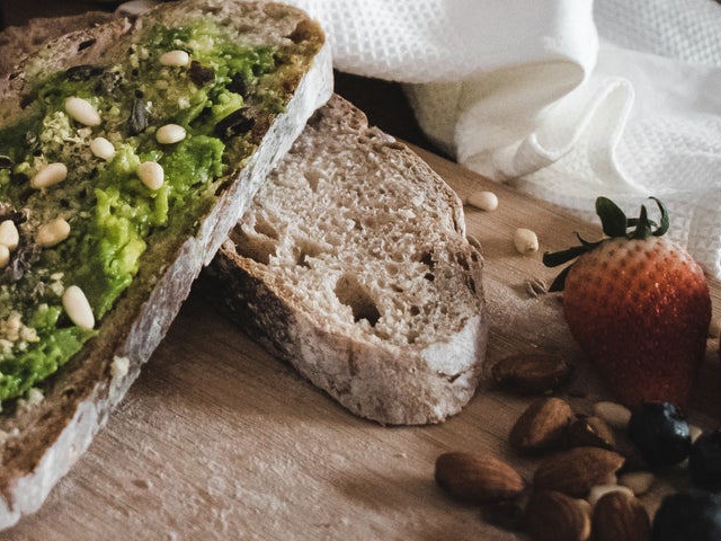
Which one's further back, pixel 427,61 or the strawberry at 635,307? Pixel 427,61
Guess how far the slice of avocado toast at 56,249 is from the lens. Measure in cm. ~65.0cm
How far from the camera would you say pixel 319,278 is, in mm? ~684mm
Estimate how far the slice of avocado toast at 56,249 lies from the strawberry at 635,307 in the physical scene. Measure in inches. ~6.5in
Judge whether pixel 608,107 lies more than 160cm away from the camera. Nope
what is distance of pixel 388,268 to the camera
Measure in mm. ~694mm
